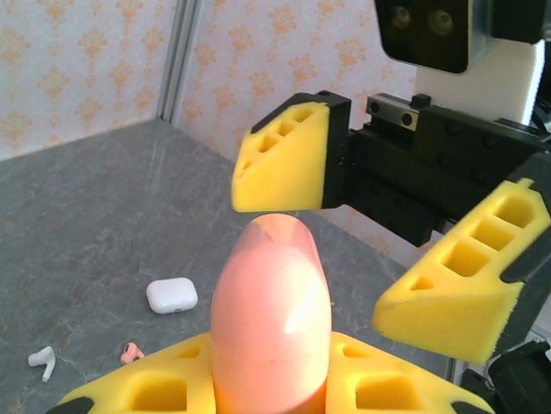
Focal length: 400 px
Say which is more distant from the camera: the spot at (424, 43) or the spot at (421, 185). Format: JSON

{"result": "spot at (421, 185)"}

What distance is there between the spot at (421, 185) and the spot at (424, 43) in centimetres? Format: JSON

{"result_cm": 6.3}

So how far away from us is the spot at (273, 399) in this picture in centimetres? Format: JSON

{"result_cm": 6.2}

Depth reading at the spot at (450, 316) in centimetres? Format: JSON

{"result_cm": 11.4}

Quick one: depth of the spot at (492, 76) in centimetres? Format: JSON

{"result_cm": 15.9}

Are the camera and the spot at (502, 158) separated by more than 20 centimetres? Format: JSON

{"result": false}

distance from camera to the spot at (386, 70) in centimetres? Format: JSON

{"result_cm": 67.8}

